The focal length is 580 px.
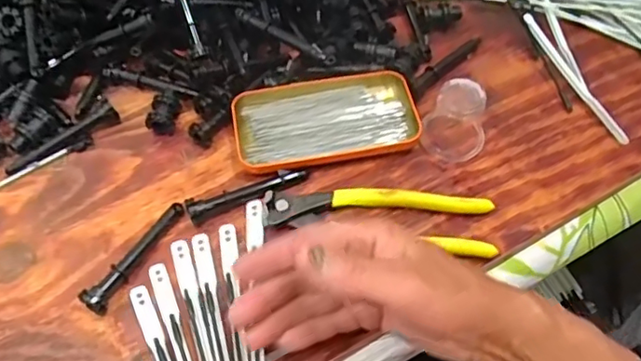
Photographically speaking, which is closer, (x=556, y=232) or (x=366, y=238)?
(x=366, y=238)

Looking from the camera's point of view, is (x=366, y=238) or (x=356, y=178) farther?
(x=356, y=178)

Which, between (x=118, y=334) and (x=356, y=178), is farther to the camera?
(x=356, y=178)

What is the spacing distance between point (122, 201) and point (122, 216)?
0.013m

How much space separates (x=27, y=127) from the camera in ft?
1.510

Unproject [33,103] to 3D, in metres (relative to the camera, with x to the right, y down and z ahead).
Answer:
(-0.231, -0.062, 0.467)

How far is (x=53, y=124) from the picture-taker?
0.471m

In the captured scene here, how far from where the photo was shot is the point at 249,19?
0.494 m

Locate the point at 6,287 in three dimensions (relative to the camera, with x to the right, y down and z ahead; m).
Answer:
(-0.220, 0.076, 0.408)

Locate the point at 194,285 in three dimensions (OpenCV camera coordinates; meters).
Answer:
(-0.087, 0.072, 0.399)

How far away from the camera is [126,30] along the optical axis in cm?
48.9

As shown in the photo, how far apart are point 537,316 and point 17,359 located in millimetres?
325

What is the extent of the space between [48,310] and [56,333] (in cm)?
1.8

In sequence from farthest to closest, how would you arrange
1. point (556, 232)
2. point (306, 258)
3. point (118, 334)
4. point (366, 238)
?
1. point (556, 232)
2. point (118, 334)
3. point (366, 238)
4. point (306, 258)

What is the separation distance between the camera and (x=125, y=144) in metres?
0.473

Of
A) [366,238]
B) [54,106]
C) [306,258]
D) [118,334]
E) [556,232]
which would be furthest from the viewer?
[54,106]

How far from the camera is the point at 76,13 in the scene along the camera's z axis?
490 mm

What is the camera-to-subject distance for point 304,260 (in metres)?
0.302

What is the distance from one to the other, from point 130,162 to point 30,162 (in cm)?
7.8

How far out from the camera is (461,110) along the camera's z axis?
0.434m

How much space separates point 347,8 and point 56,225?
30.5 centimetres

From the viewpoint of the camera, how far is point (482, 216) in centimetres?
43.1

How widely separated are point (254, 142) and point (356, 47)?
0.407 feet
